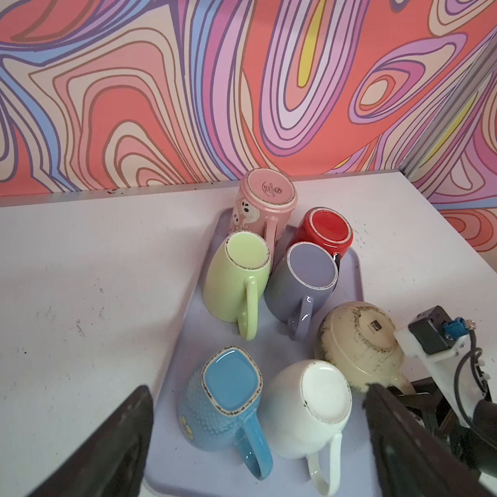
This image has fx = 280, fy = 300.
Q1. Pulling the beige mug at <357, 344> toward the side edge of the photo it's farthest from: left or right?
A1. left

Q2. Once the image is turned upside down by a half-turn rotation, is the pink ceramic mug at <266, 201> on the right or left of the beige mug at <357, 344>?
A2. right

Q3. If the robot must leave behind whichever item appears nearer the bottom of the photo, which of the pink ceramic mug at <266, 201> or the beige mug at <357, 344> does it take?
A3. the pink ceramic mug

